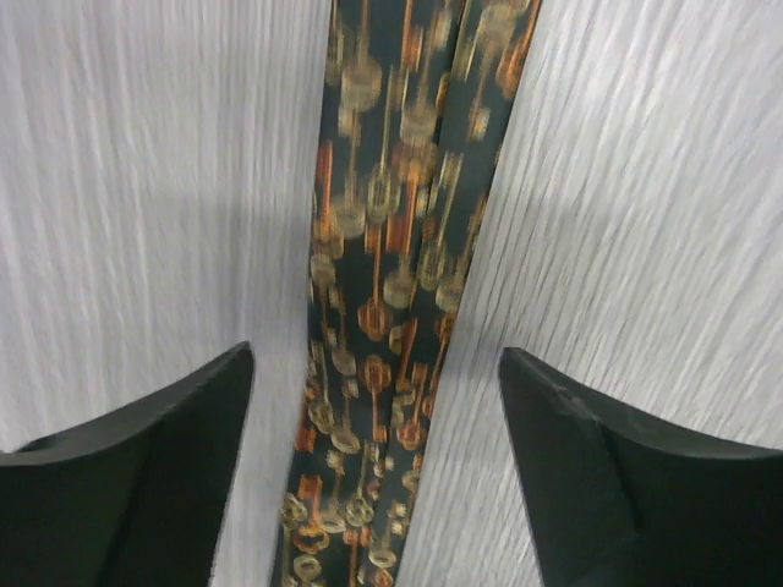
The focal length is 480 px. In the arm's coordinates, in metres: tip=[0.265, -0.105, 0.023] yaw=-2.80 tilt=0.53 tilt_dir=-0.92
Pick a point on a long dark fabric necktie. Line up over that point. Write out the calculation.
Long dark fabric necktie: pixel (422, 72)
Where the gripper would land: (382, 352)
Error right in the image ~ 0.010 m
Error up in the image ~ 0.080 m
Image right, in the arm's axes = (cos(yaw), sin(yaw)) = (cos(-2.80), sin(-2.80)) = (-0.942, -0.335)
Image up, in the arm's axes = (-sin(yaw), cos(yaw)) = (0.335, -0.942)
Move = error right * image right + error up * image up = 0.010 * (-0.942, -0.335) + 0.080 * (0.335, -0.942) = (0.017, -0.079) m
New position = tip + move = (0.265, -0.105) + (0.017, -0.079) = (0.282, -0.184) m
Distance to move = sqrt(0.017**2 + (-0.079)**2) = 0.081 m
Already lined up (within 0.02 m)? 0.081 >= 0.02, so no
